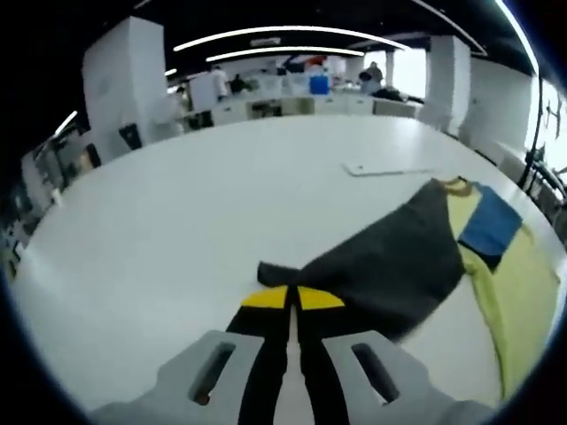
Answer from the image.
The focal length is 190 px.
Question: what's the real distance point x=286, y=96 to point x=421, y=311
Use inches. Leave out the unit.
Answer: 84.6

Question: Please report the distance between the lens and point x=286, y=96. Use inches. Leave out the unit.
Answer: 71.5

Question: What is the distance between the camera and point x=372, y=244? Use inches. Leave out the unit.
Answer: 7.4

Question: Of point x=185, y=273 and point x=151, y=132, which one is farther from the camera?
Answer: point x=151, y=132

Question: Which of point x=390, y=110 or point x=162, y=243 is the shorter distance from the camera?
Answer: point x=162, y=243

